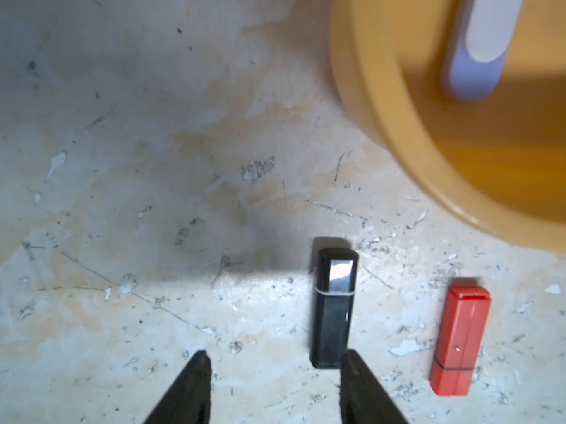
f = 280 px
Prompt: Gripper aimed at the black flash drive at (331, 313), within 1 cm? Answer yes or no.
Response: no

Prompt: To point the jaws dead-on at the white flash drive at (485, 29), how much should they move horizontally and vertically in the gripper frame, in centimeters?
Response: 7.0 right / 9.6 up

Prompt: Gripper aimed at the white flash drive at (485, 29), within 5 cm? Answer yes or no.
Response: no

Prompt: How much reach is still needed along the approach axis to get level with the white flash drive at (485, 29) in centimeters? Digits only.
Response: 5.1

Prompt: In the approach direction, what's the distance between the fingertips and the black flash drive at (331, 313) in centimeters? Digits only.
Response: 2.9

